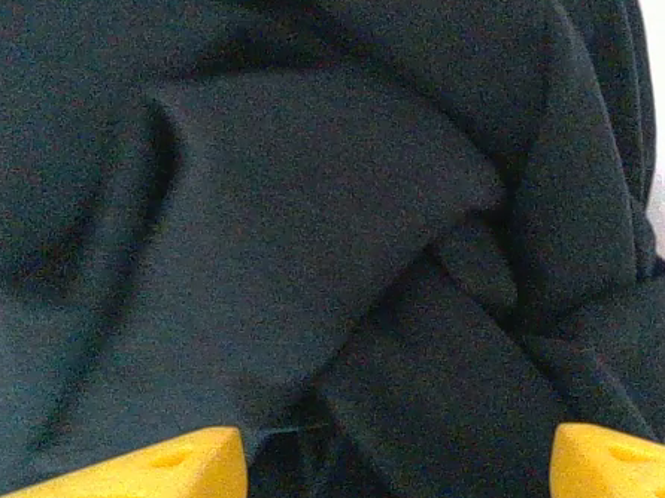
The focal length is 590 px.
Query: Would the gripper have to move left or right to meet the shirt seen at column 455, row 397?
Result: Right.
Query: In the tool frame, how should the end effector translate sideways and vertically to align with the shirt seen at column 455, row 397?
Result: 14 millimeters to the right, 20 millimeters down.
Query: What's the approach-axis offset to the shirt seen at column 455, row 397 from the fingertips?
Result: 36 millimeters.
